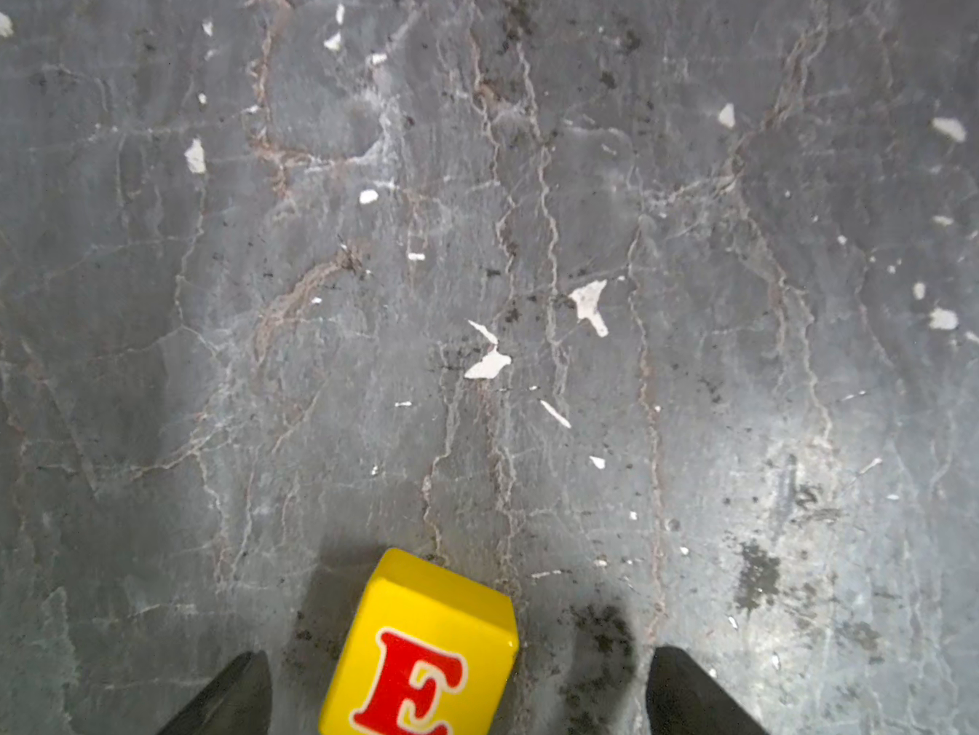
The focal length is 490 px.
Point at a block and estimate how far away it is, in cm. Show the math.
Pixel: (424, 666)
Endpoints: (345, 642), (499, 700)
Size in pixels = √((499 - 345)² + (700 - 642)²) = 165 px
Actual size ≈ 2.8 cm
Distance from the camera = focal length × actual size / size in pixels = 490 × 2.8 / 165 = 8.3 cm
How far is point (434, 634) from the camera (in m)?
0.084
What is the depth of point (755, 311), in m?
0.100
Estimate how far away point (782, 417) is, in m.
0.100
